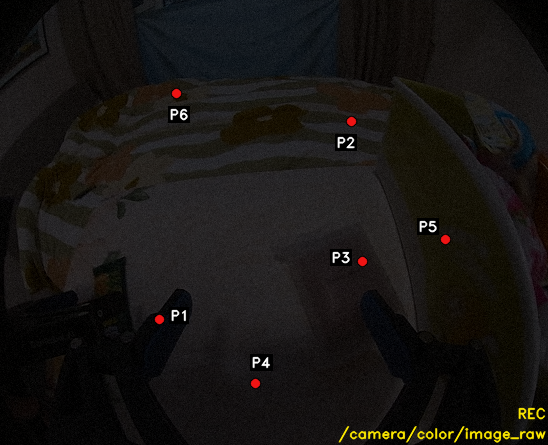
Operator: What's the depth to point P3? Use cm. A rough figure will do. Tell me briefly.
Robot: Depth: 15 centimetres.
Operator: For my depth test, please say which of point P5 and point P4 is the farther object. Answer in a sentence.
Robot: The farther one is point P4.
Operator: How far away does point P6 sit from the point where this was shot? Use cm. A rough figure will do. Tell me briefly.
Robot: Roughly 76 centimetres.
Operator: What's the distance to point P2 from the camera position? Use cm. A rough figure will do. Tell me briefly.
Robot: Looks like 59 centimetres.
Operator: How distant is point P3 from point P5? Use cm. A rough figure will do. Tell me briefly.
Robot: Around 7 centimetres, point to point.
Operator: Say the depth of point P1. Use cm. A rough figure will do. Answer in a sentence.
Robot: It's about 8 centimetres away.
